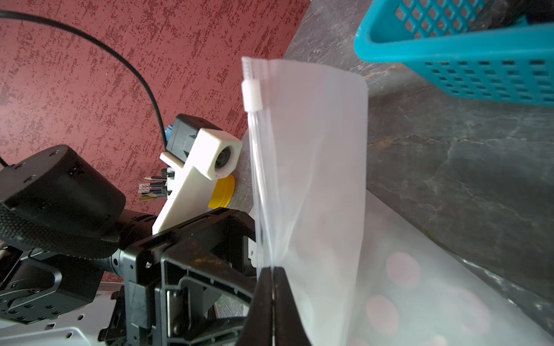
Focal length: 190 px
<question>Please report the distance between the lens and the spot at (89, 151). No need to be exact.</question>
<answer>About 46cm</answer>
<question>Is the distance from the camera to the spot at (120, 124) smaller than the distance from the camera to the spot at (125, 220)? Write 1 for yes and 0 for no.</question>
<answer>0</answer>
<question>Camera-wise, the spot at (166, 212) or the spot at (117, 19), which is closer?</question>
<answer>The spot at (166, 212)</answer>
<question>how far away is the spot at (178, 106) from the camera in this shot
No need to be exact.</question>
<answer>About 52cm</answer>
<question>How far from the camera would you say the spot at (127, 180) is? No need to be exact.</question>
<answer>About 52cm</answer>
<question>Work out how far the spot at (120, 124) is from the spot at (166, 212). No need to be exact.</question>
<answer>About 46cm</answer>
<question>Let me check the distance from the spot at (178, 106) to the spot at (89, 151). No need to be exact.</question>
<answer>About 23cm</answer>
